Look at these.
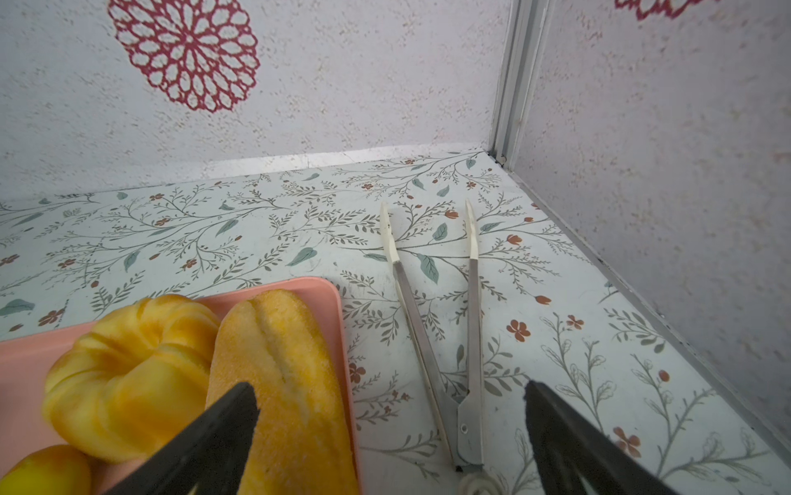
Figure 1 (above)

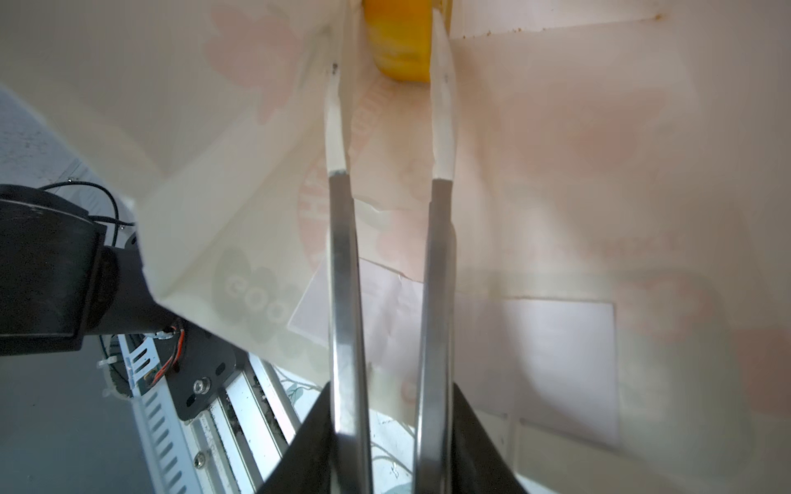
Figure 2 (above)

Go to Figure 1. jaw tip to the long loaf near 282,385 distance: 7.6 centimeters
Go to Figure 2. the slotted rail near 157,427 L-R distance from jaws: 20.0 centimeters to the left
